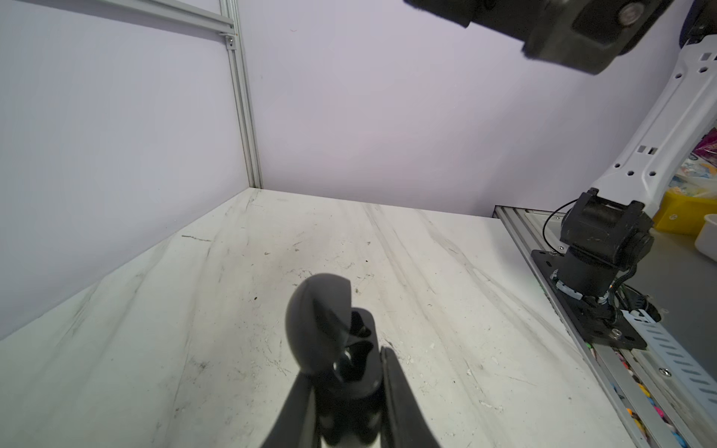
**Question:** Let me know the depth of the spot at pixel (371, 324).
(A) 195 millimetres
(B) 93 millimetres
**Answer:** (B) 93 millimetres

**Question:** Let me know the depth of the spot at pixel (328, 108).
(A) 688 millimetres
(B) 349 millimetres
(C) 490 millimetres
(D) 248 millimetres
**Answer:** (A) 688 millimetres

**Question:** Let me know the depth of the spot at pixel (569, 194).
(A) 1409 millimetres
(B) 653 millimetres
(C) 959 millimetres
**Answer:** (B) 653 millimetres

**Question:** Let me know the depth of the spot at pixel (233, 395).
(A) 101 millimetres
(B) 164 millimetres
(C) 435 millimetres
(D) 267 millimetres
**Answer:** (D) 267 millimetres

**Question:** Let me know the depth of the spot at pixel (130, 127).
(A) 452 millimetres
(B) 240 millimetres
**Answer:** (A) 452 millimetres

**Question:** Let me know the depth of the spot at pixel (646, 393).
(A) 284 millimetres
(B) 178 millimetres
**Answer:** (A) 284 millimetres

